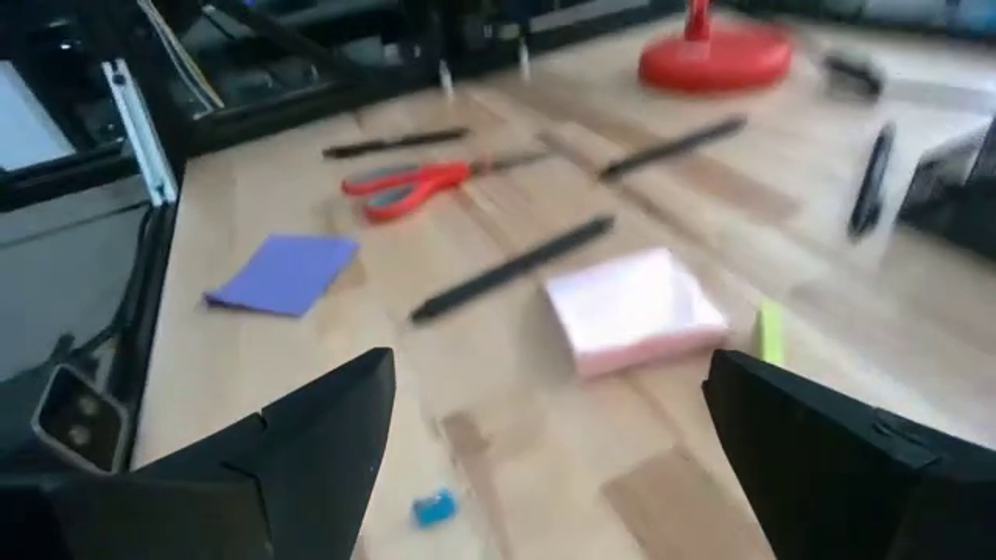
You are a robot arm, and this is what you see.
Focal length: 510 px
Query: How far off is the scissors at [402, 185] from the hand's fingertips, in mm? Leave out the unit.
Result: 328
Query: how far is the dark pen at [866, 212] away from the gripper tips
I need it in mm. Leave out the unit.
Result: 287
